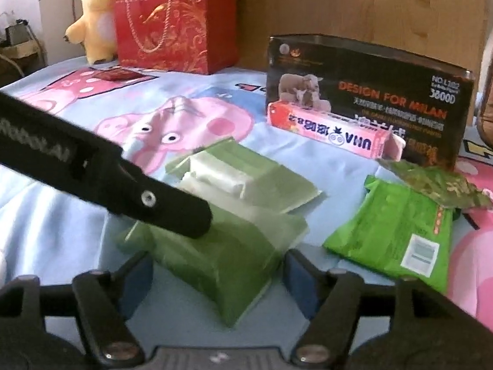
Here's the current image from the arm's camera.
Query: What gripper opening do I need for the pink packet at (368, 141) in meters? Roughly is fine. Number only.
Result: 0.03
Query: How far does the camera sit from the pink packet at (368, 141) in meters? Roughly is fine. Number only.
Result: 0.25
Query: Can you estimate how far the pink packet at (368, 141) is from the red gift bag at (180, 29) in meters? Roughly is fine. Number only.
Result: 0.37
